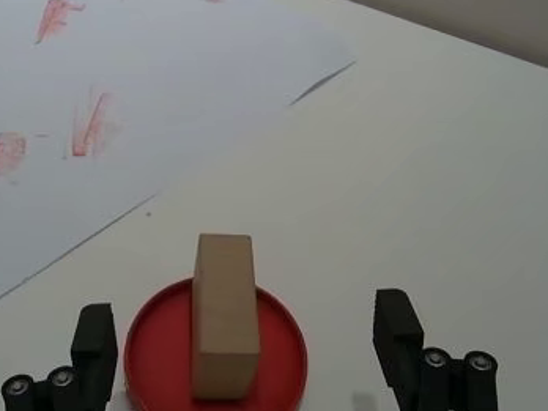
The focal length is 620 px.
| straight-line distance pixel (x=136, y=311) to pixel (x=381, y=194) (cm) | 14 |
| pixel (x=468, y=266) camera depth (cm) | 29 |
| pixel (x=73, y=148) or pixel (x=534, y=170) farther away | pixel (x=534, y=170) |
| direct distance pixel (x=120, y=320)–pixel (x=73, y=148) (cm) | 10 |
| pixel (x=499, y=145) distance from viewpoint (cm) | 35 |
| depth at pixel (x=136, y=311) (cm) | 24 |
| depth reading for pixel (x=381, y=194) (cm) | 32 |
